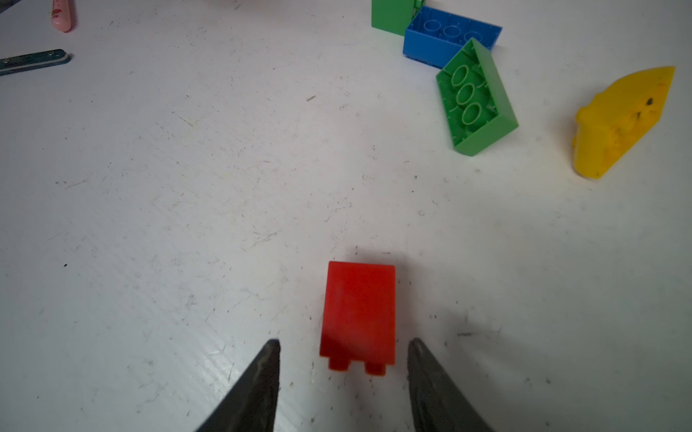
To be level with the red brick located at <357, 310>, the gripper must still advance 15 millimeters.
